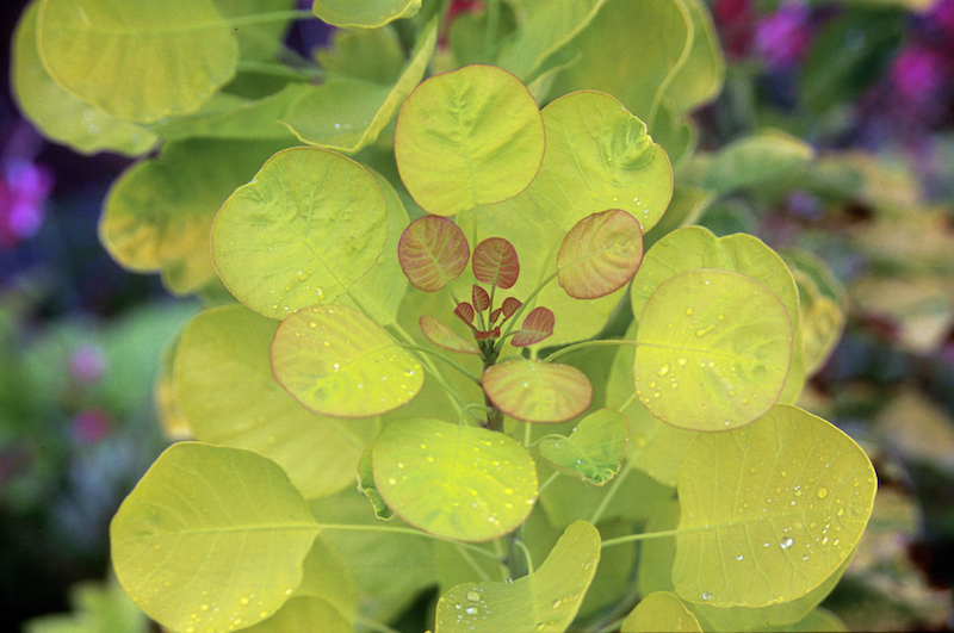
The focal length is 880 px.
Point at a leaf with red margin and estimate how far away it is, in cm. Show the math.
Pixel: (538, 390)
Opposite edges: (481, 383), (592, 397)
Size in the image = sqrt((592 - 481)^2 + (397 - 383)^2) = 112 px
True size ≈ 2.8 cm
Depth = focal length * true size / size in the image = 880 * 2.8 / 112 = 22.0 cm
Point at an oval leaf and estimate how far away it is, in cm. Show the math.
Pixel: (260, 403)
Opposite edges: (184, 334), (353, 484)
Size in the image = sqrt((353 - 184)^2 + (484 - 334)^2) = 226 px
True size ≈ 7.6 cm
Depth = focal length * true size / size in the image = 880 * 7.6 / 226 = 29.6 cm
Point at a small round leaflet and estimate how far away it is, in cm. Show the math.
Pixel: (711, 351)
Opposite edges: (663, 421), (757, 281)
Size in the image = sqrt((757 - 663)^2 + (421 - 281)^2) = 169 px
True size ≈ 4.3 cm
Depth = focal length * true size / size in the image = 880 * 4.3 / 169 = 22.4 cm
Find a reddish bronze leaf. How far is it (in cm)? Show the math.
Pixel: (432, 252)
Opposite edges: (423, 290), (441, 217)
Size in the image = sqrt((441 - 423)^2 + (290 - 217)^2) = 75 px
True size ≈ 2.0 cm
Depth = focal length * true size / size in the image = 880 * 2.0 / 75 = 23.5 cm
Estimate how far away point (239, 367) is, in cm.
30.0
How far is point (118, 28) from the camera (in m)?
0.297
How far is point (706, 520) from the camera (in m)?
0.255
